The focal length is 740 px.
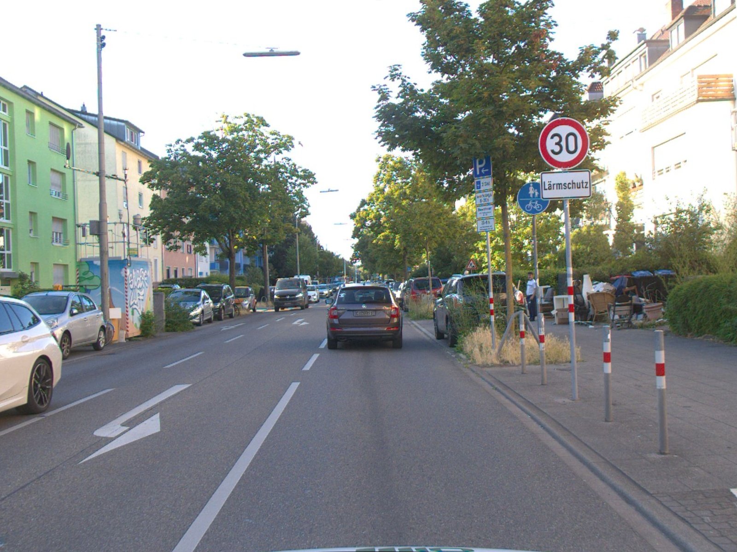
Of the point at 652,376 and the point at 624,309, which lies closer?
the point at 652,376

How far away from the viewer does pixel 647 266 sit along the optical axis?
24.0m

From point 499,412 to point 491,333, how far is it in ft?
19.7

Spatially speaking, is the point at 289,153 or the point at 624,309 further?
the point at 289,153

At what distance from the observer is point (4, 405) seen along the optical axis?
8.26 metres

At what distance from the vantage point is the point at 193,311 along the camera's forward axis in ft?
94.1

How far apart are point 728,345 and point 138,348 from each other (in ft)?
47.9

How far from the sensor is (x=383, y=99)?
45.5 ft

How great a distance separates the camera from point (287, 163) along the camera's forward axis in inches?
1680

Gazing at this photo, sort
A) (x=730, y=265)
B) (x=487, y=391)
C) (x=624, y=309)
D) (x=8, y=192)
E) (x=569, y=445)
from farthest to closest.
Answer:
(x=8, y=192), (x=624, y=309), (x=730, y=265), (x=487, y=391), (x=569, y=445)

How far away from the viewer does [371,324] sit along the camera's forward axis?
52.2ft

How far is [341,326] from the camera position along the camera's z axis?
15.9 metres

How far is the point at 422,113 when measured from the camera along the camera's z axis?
14.2 meters

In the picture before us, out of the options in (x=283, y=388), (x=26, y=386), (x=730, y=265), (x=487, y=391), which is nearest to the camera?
(x=26, y=386)

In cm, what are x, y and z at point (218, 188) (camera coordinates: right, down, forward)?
(-769, -426, 3815)

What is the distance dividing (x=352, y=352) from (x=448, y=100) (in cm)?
558

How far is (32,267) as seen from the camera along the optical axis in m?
41.8

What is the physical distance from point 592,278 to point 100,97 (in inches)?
634

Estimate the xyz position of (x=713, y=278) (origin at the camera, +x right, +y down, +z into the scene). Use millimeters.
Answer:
(6835, 38, 14672)

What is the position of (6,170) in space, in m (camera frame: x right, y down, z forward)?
(-19.24, -5.33, 39.71)

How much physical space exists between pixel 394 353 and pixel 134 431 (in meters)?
8.69

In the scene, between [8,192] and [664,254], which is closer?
[664,254]

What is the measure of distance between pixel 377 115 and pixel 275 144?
2918 centimetres
